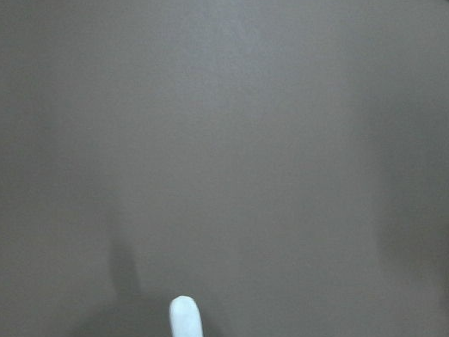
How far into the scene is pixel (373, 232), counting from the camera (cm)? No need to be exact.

35 cm.

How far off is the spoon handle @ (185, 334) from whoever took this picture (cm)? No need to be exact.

22 cm.

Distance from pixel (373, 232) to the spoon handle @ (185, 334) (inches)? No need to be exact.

8 in.

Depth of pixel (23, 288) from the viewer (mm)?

260 mm.

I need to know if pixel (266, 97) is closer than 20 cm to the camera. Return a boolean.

False

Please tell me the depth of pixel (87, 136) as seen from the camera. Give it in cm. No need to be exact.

29 cm.

